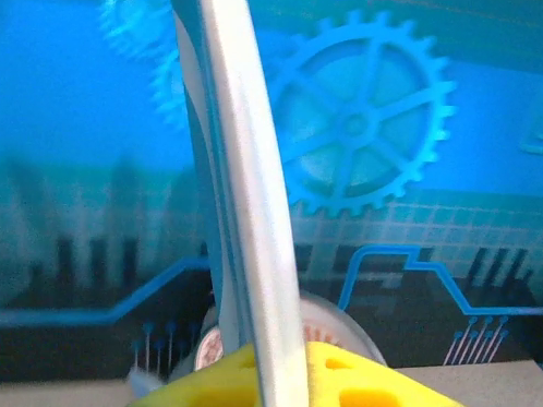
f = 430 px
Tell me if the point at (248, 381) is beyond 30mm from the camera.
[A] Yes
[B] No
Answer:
[A] Yes
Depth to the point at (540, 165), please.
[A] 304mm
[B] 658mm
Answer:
[B] 658mm
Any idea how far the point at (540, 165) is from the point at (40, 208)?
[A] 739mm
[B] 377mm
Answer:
[A] 739mm
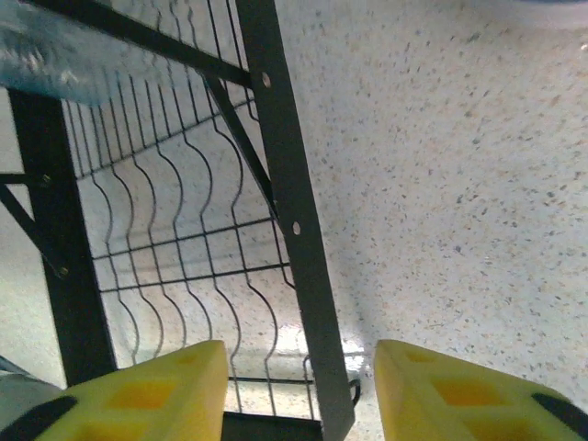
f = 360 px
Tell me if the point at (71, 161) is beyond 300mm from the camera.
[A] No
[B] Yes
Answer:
[B] Yes
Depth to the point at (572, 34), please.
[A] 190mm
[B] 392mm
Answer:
[A] 190mm
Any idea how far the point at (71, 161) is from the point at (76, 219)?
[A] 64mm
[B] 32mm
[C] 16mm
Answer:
[A] 64mm
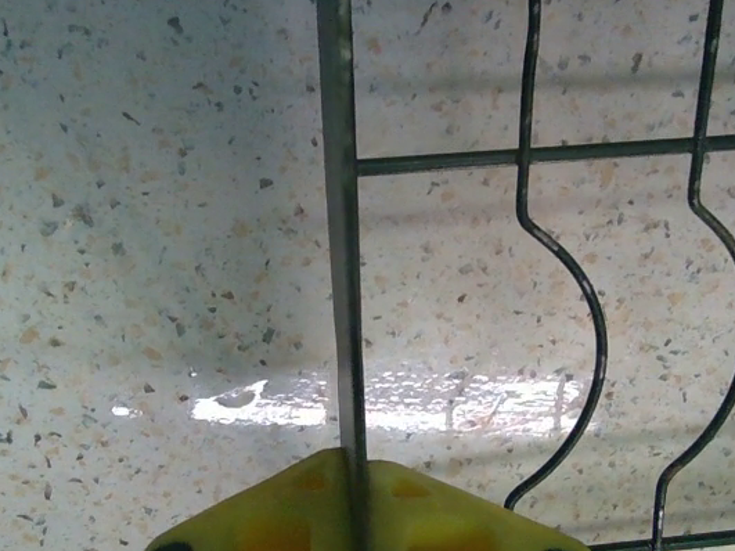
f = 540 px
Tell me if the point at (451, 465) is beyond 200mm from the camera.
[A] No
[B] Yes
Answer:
[A] No
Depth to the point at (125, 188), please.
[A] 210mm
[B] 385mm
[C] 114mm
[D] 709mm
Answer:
[C] 114mm
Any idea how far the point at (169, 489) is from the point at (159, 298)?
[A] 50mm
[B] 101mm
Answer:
[A] 50mm
